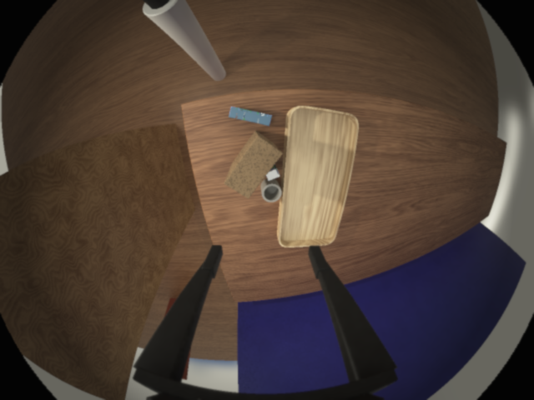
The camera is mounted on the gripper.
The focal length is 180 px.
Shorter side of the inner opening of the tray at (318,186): 14.1 cm
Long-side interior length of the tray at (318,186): 30.9 cm
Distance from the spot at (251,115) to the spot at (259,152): 9.7 cm
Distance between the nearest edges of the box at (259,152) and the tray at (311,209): 2.3 cm
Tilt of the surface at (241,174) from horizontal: 0 deg
